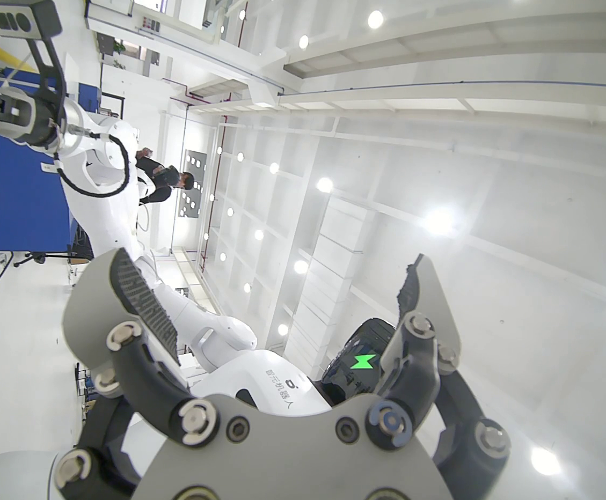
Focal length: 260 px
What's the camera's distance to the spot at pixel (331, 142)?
approx. 5.95m
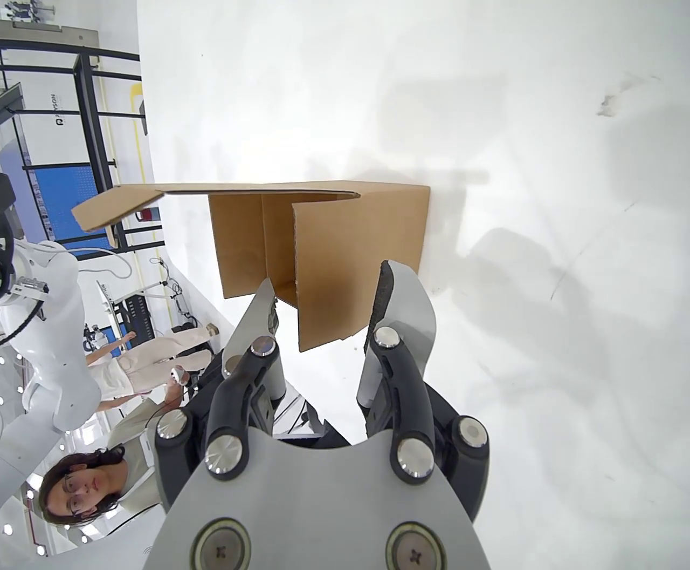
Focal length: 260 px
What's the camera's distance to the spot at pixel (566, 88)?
approx. 0.11m
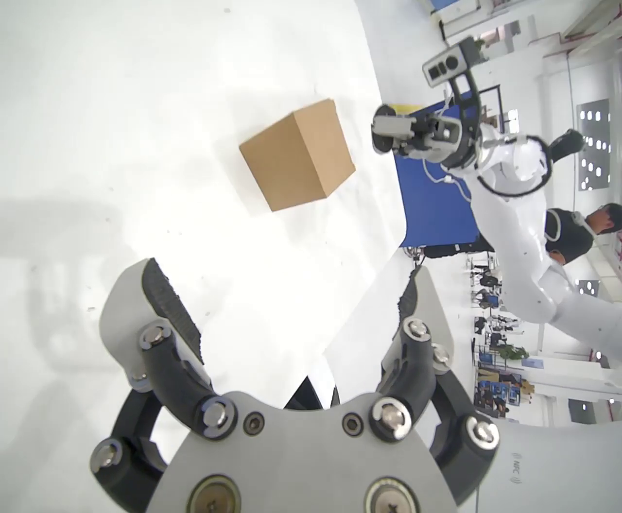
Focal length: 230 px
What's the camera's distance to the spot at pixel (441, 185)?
approx. 1.06m
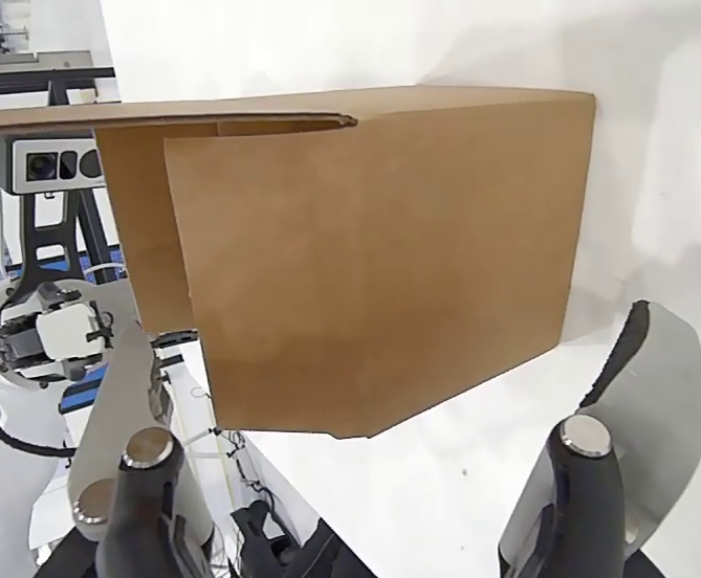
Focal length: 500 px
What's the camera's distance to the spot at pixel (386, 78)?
approx. 0.21m
